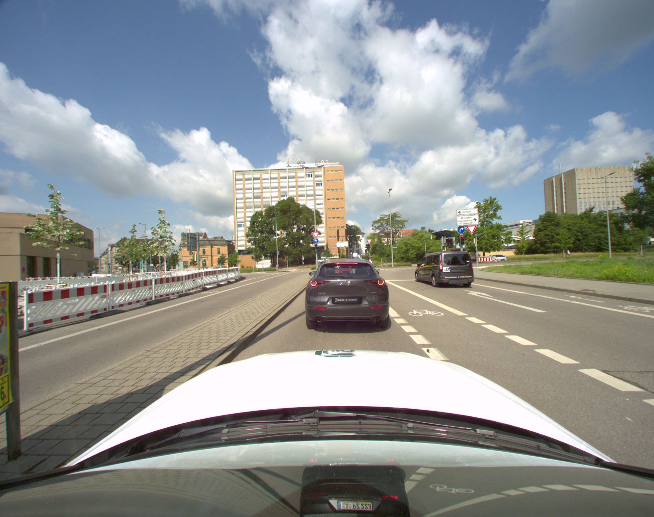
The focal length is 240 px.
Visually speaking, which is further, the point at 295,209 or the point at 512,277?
the point at 295,209

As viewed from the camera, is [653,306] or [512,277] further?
[512,277]

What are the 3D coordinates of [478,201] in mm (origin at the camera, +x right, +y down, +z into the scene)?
(36697, -13743, 61093)

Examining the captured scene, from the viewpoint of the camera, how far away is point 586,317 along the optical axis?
5821 millimetres

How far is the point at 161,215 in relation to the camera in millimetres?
18754

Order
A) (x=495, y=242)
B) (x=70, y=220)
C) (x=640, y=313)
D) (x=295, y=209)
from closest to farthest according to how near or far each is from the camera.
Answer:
(x=640, y=313) < (x=70, y=220) < (x=495, y=242) < (x=295, y=209)

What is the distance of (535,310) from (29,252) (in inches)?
1302

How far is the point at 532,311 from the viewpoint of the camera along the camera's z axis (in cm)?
650

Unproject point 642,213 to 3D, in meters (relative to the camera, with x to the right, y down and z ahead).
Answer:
(72.92, -10.10, 57.43)

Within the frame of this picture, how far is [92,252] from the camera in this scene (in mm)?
36788

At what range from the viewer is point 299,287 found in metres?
12.4

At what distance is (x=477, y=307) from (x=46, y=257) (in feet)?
113

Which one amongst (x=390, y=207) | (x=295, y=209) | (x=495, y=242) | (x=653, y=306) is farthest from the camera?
(x=295, y=209)

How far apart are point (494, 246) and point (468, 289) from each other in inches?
2100

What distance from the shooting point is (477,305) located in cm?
753

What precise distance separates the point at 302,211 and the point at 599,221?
268 feet

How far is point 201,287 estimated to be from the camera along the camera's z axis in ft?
47.4

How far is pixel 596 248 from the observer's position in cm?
6176

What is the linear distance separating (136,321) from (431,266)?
12522 mm

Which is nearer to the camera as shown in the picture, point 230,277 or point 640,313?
point 640,313

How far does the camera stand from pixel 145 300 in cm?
1018

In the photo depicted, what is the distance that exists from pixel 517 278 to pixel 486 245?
4267 cm

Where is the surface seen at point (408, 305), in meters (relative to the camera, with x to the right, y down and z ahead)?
(2.44, 1.51, 7.79)
